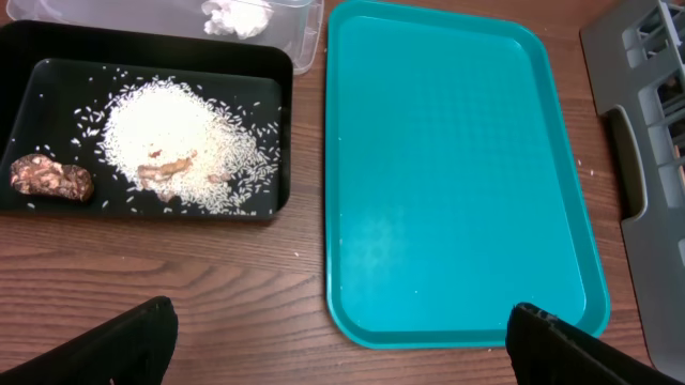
Input: please estimate depth for the black tray @ (x=58, y=54)
Report lengths in cm. Just the number.
Output: 35.0
Input: please estimate depth for the teal tray @ (x=460, y=240)
Report lengths in cm. Just the number.
Output: 37.4
Input: To center the black tray @ (x=58, y=54) on the gripper's axis, what sideways and vertical motion is required, in cm? Just the number. Count right and down as positive.
Output: (-29.1, -4.7)
Input: sideways offset the teal tray @ (x=460, y=240) vs gripper
Report lengths in cm. Just the number. Count right as positive.
Output: 12.6
